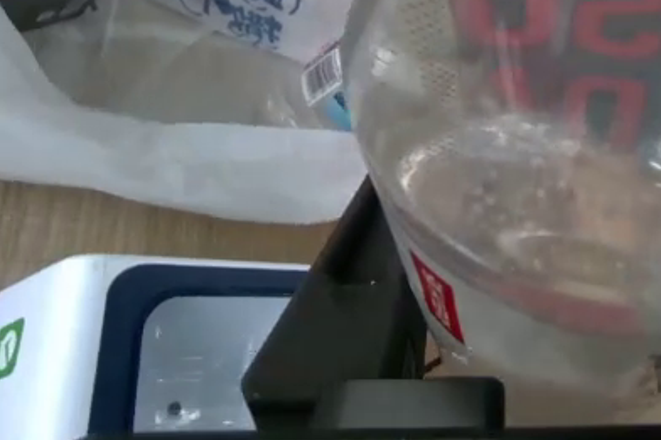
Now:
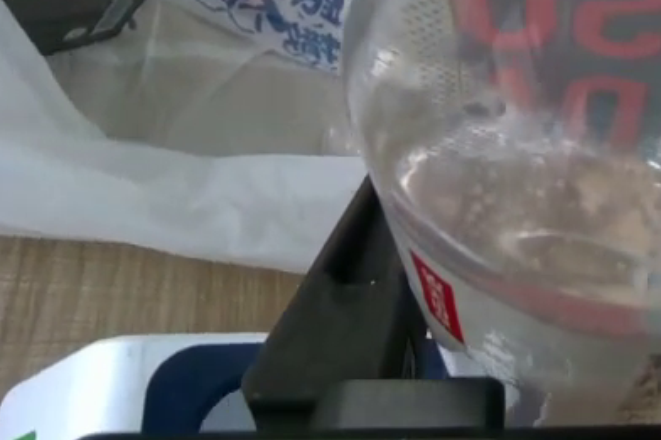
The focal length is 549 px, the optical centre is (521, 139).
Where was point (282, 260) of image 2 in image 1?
[216, 208]
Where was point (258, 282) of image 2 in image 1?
[198, 223]
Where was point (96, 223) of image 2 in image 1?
[68, 173]
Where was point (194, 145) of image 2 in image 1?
[147, 112]
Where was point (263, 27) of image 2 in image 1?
[211, 10]
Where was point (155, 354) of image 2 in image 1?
[114, 269]
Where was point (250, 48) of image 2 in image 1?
[199, 28]
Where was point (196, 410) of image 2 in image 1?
[143, 307]
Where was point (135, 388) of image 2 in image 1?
[99, 291]
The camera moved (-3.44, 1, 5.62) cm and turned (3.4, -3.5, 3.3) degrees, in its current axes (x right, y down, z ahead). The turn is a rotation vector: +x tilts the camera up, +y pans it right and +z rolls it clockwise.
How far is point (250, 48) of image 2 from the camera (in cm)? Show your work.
Match in image 1: (199, 28)
Lens distortion: small
Without the rotation = (199, 28) rotated by (-3.4, 3.5, -3.3) degrees = (241, 82)
Disparity in y = 82 - 48 = 34 px
Pixels from centre = 82 - 139 = -57 px
Depth = (focal length * move down - pixels from centre * move ahead) / disparity = (549 * 1 - (-57) * 5.62) / 34 = (549 - (-320.34)) / 34 = 869.34 / 34 = 25.6 cm
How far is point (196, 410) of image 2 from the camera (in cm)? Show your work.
Match in image 1: (143, 307)
Lens distortion: small
Without the rotation = (143, 307) rotated by (-3.4, 3.5, -3.3) degrees = (194, 356)
Disparity in y = 356 - 410 = -54 px
Pixels from centre = 356 - 139 = 217 px
Depth = (focal length * move down - pixels from centre * move ahead) / disparity = (549 * 1 - 217 * 5.62) / (-54) = (549 - 1219.54) / (-54) = -670.54 / (-54) = 12.4 cm
